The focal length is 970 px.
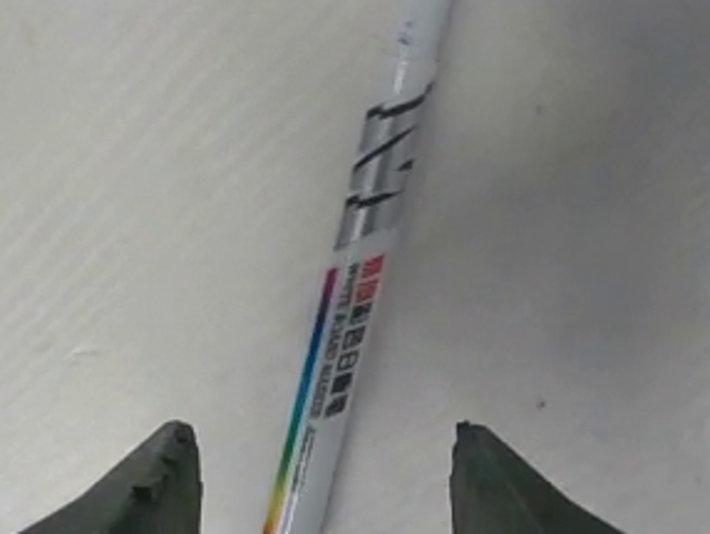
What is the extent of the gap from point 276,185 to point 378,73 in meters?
0.026

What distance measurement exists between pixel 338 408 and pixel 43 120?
77 millimetres

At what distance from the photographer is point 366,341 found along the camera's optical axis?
0.172 metres

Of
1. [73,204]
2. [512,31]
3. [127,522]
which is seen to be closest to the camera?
[127,522]

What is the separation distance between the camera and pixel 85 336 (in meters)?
0.189

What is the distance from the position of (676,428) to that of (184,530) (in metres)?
0.083

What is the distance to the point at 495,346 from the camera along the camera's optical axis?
16.6cm

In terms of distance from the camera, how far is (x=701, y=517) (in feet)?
0.533

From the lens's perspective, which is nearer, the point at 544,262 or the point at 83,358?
the point at 544,262

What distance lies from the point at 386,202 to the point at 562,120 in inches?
1.26

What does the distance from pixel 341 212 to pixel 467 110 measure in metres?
0.028

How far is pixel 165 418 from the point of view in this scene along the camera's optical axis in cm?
18.8

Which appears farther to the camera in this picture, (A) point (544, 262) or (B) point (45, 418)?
(B) point (45, 418)

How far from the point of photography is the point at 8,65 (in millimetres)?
180

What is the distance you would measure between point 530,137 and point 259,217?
4.9 cm

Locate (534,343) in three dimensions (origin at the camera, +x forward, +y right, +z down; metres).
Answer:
(0.164, 0.030, 0.013)

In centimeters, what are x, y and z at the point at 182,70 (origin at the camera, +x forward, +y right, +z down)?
(17.1, -3.0, -3.4)

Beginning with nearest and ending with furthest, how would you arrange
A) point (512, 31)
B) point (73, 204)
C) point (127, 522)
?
point (127, 522) < point (512, 31) < point (73, 204)

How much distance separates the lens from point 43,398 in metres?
0.195

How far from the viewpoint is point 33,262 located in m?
0.189

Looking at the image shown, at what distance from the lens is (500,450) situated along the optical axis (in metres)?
0.129

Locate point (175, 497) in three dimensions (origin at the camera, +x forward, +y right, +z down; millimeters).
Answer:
(123, -23, 30)

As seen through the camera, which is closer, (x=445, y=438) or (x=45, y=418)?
(x=445, y=438)
